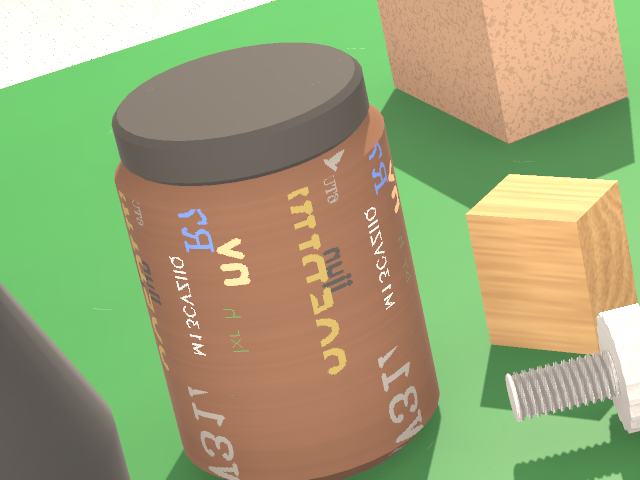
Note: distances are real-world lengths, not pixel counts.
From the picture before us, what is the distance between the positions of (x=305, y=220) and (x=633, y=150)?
0.859ft

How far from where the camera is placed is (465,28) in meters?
0.989

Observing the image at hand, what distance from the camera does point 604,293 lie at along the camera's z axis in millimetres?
816

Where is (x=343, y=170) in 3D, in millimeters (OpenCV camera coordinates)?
(7, -21, 738)

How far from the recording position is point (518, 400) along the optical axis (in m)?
0.755

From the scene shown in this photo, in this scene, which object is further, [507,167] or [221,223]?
[507,167]

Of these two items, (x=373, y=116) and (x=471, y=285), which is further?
(x=471, y=285)

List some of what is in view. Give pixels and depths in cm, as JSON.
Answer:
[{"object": "bolt", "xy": [588, 374], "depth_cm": 75.7}]

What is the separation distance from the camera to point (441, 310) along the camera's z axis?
34.26 inches

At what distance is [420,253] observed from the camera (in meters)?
0.916

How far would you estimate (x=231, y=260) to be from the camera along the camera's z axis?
73.8cm

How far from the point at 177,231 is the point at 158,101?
4.8 cm

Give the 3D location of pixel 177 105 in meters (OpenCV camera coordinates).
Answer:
(-0.044, -0.041, 0.758)

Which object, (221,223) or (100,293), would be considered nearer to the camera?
(221,223)

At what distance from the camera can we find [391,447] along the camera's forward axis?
774 mm

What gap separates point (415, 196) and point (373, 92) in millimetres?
121

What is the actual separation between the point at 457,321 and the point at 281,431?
0.390 feet

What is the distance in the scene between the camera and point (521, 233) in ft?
2.659
